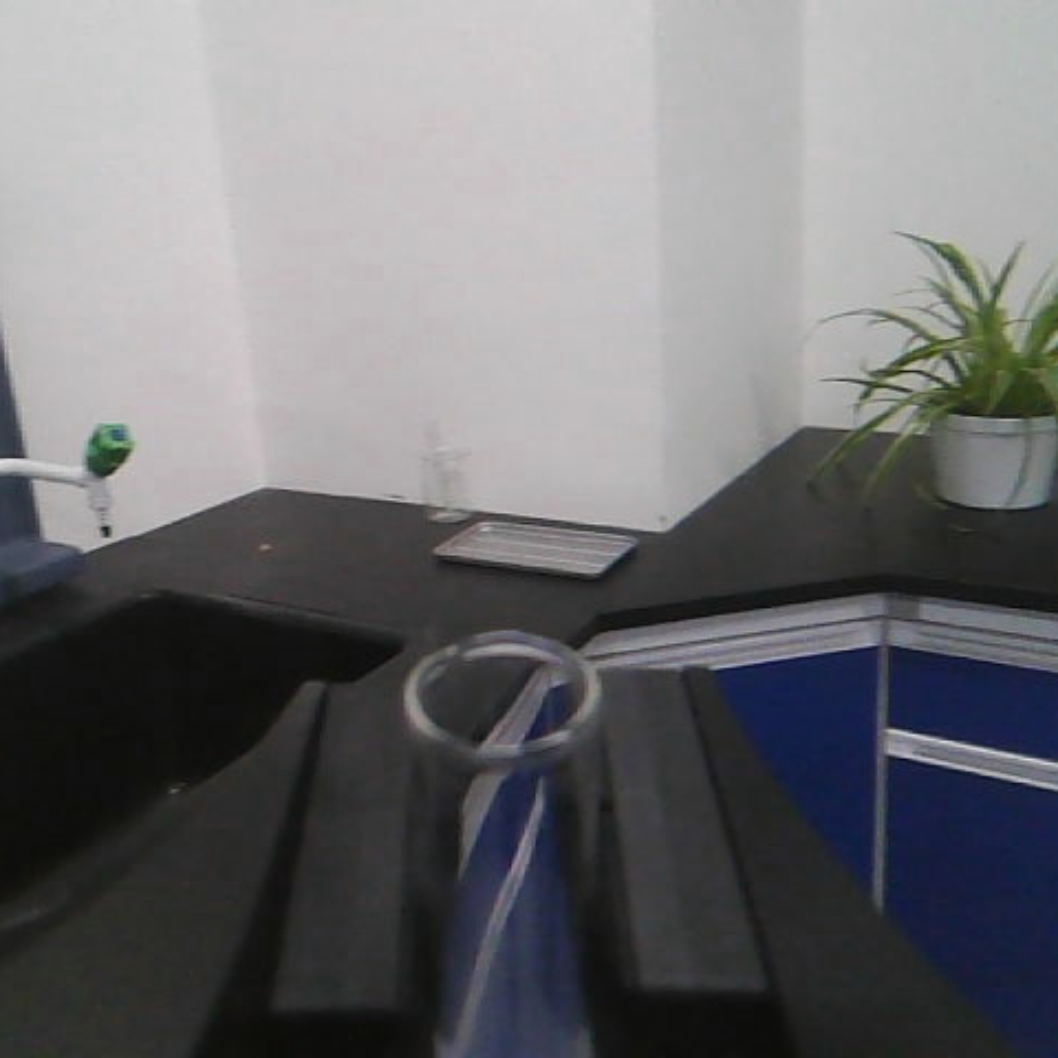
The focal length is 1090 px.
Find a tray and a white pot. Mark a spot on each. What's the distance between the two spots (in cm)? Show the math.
Tray: at (571, 552), depth ≈ 134.4 cm
White pot: at (992, 461), depth ≈ 143.0 cm
Gap across the image ≈ 56.5 cm
Depth gap = 143.0 − 134.4 = 8.6 cm
Straight-line distance = √(gap across the image² + depth gap²) = √(56.5² + 8.6²) = 57.2 cm
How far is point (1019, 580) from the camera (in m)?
1.202
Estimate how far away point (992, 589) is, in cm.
119.8
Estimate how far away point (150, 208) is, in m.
1.535
